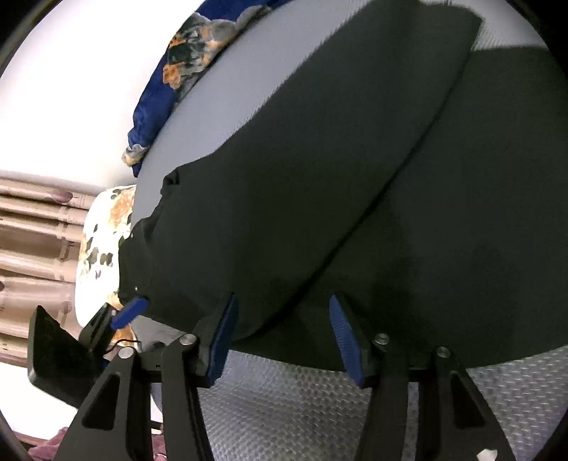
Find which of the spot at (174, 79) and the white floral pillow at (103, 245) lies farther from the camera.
The white floral pillow at (103, 245) lies farther out.
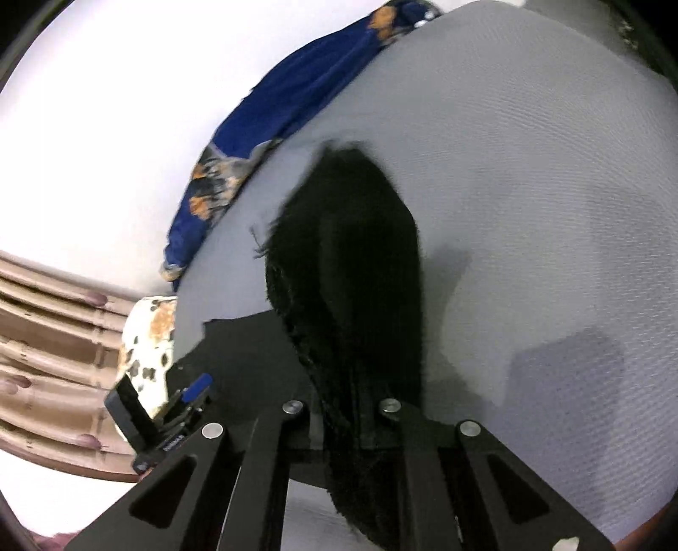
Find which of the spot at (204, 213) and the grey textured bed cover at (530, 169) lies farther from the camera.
The spot at (204, 213) lies farther out.
